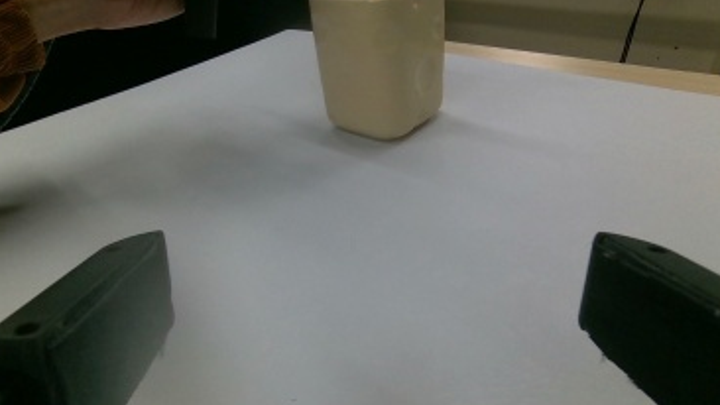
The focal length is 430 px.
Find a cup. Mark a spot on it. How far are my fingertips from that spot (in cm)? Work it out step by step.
Where the fingertips would meet: pixel (369, 241), depth ≈ 11.2 cm
Cup: pixel (382, 61), depth ≈ 30.5 cm
Ahead = object depth − fingertip depth = 30.5 − 11.2 = 19.3 cm
Right of the fingertips ≈ 2.5 cm
Down from the fingertips ≈ -11.7 cm
Straight-line distance = √(ahead² + right² + down²) = √(19.3² + 2.5² + (-11.7)²) = 22.7 cm
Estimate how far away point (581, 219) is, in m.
0.25
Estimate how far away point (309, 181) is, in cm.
31.9
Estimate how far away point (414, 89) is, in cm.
32.8
